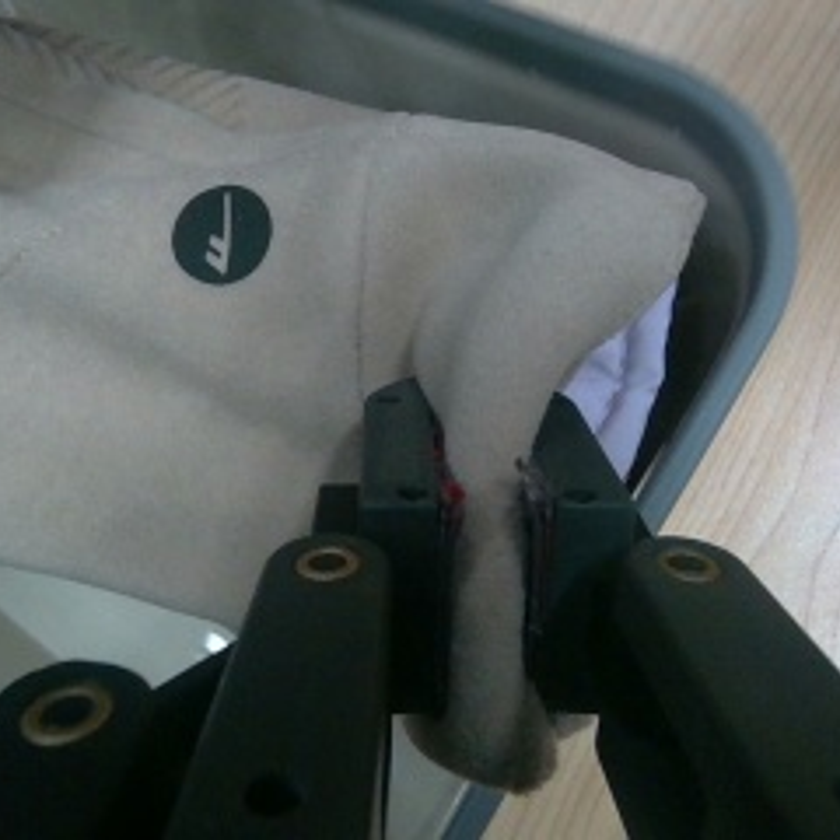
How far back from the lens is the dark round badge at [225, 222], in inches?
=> 5.0 inches
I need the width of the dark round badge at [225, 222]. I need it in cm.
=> 1.7 centimeters
